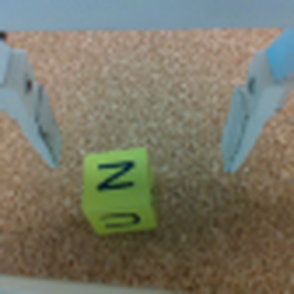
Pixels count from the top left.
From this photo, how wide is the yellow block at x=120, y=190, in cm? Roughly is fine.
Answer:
3
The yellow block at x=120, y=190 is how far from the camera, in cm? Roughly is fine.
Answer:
19
